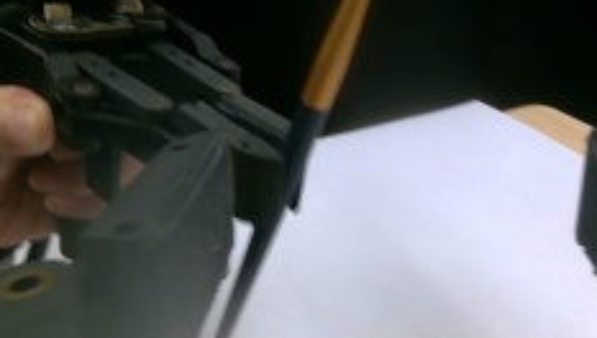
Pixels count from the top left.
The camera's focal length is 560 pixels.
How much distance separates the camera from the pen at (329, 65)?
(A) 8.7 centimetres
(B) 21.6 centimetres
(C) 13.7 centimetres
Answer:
(C)
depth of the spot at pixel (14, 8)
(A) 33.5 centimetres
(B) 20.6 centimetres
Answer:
(B)
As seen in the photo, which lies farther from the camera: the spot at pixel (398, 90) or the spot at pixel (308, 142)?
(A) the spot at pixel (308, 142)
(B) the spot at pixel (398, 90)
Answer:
(B)
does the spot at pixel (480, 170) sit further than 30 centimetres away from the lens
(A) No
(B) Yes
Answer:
(B)
